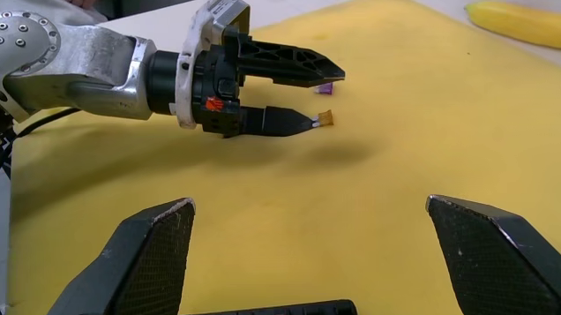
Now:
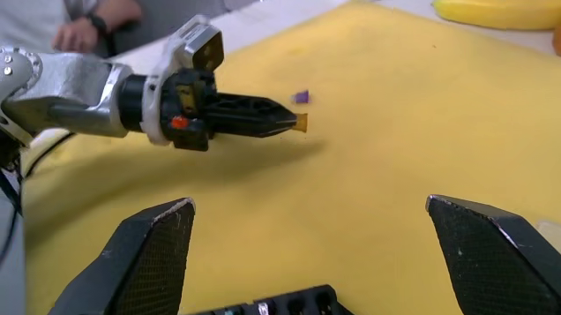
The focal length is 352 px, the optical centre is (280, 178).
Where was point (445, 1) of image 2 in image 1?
[480, 6]
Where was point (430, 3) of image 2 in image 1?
[464, 7]
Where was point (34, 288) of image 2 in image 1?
[19, 260]
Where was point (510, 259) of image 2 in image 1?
on the gripper
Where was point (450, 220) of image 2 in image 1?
on the gripper
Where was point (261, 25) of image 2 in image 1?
[284, 4]
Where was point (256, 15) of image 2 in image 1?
out of view
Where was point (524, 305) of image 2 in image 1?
on the gripper
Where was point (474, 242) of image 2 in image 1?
on the gripper
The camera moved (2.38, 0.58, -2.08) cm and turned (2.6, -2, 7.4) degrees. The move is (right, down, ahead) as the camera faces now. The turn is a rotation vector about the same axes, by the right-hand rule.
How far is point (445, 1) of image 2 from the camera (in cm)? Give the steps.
Match in image 1: (480, 6)
Lens distortion: small
Without the rotation = (480, 6) rotated by (-2.6, 2, -7.4) degrees = (469, -3)
Disparity in x = 469 - 445 = 24 px
Pixels from centre = 469 - 280 = 189 px
Depth = (focal length × move right - pixels from centre × move ahead) / disparity = (352 × 2.38 - 189 × (-2.08)) / 24 = (837.76 - (-393.12)) / 24 = 1230.88 / 24 = 51.3 cm
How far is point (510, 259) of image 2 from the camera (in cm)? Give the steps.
Match in image 1: it moves with the camera, so can't triangulate
Depth by eye ≈ 6.8 cm
